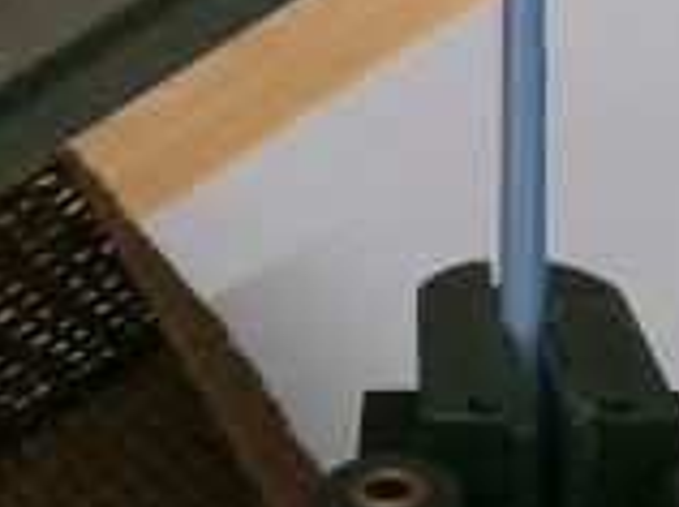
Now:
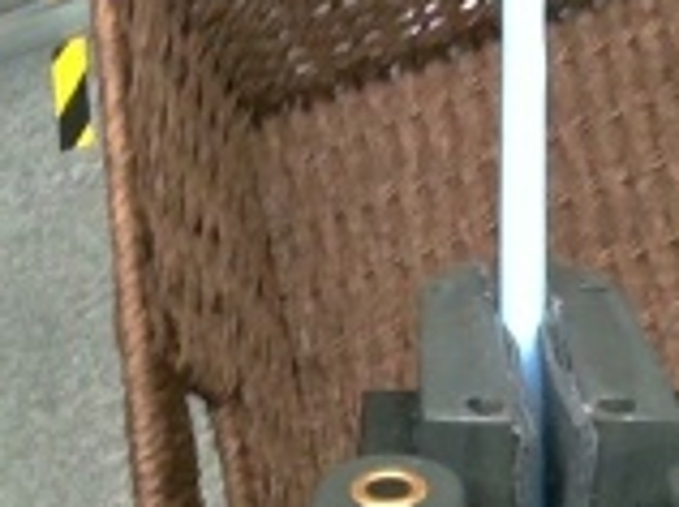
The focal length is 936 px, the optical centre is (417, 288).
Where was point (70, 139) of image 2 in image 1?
out of view
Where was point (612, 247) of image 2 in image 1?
out of view
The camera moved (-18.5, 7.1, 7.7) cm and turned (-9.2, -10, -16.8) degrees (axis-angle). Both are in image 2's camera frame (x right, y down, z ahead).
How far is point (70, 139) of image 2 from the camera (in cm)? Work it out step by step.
Same point in image 1: out of view, so can't triangulate
Depth ≈ 117.5 cm
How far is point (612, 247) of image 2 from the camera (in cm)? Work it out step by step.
Same point in image 1: out of view, so can't triangulate
Depth ≈ 31.6 cm
